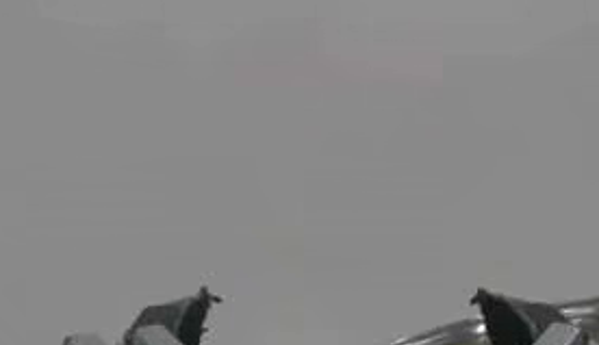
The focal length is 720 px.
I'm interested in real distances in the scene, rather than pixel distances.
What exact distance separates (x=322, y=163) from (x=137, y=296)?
0.215 meters

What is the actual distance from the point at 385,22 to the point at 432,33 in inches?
2.02

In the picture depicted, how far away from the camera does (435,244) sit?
2.375 feet

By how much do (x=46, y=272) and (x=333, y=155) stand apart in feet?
0.947

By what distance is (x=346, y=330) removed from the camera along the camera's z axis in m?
0.708

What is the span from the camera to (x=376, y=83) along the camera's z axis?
0.708m

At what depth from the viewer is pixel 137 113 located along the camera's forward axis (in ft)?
2.188

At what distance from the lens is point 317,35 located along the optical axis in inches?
27.33

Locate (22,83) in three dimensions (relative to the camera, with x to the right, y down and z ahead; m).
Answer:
(-0.251, -0.081, 0.647)

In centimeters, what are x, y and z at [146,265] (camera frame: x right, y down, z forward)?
(-14.3, 8.7, 67.3)

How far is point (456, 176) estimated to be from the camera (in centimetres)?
72.8

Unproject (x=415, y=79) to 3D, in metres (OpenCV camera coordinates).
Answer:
(0.117, -0.094, 0.716)

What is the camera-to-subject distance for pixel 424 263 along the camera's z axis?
0.722 meters

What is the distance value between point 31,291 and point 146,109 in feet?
0.643

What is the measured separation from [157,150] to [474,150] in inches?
12.49

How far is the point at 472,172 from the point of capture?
73.1cm

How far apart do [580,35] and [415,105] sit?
0.201 meters

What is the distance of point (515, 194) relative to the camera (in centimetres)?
74.0
